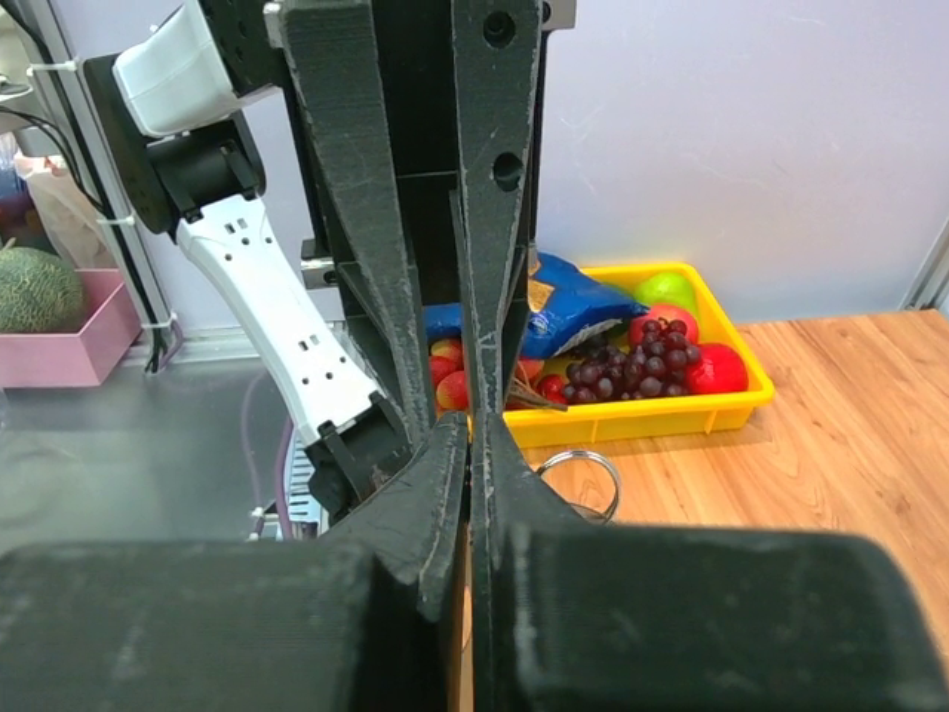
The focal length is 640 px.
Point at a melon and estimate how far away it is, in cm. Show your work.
Position in the image: (24, 295)
Endpoints: (25, 248), (25, 333)
Apparent span = 333 - 248 = 85 px
True span ≈ 9.8 cm
Distance = focal length · true span / apparent span = 640 · 9.8 / 85 = 73.8 cm
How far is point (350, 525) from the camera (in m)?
0.084
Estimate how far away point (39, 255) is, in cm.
71.9
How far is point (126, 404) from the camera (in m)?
0.711
